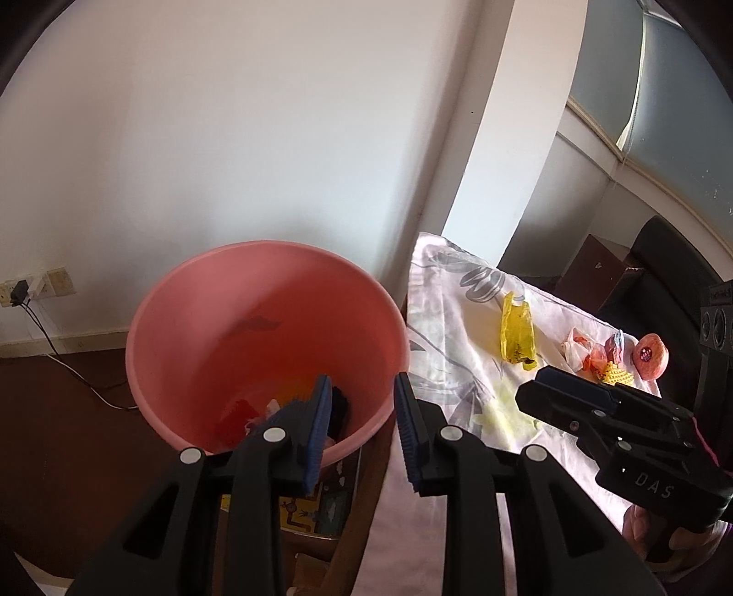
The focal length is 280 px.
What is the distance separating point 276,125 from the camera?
0.452 m

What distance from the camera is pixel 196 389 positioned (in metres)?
0.268

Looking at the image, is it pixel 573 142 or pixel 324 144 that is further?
pixel 573 142

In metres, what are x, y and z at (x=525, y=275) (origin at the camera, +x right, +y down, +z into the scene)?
(0.876, -0.199, 1.364)

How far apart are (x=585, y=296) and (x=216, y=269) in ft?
3.243

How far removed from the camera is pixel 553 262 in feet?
4.515

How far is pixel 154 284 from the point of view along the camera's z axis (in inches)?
22.99

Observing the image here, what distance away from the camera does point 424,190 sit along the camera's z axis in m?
0.679

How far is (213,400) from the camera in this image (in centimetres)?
31.0

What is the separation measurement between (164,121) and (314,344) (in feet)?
1.704

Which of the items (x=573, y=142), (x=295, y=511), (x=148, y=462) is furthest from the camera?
(x=573, y=142)

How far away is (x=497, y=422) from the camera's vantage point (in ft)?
0.698

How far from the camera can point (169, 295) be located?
0.210m

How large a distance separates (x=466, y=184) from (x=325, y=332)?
1.591ft

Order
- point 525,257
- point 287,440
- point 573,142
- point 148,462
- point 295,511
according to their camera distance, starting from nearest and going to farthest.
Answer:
point 287,440 → point 295,511 → point 148,462 → point 573,142 → point 525,257

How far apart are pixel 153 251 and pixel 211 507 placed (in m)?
0.688

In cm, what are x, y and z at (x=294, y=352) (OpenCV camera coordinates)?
(-9.2, 5.3, 36.0)

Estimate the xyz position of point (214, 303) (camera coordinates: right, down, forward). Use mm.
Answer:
(-163, -9, 274)

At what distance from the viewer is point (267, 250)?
0.275m

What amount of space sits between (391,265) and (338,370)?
1.823 ft

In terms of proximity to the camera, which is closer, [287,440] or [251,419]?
[287,440]

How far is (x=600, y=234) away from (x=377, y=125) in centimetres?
152.6
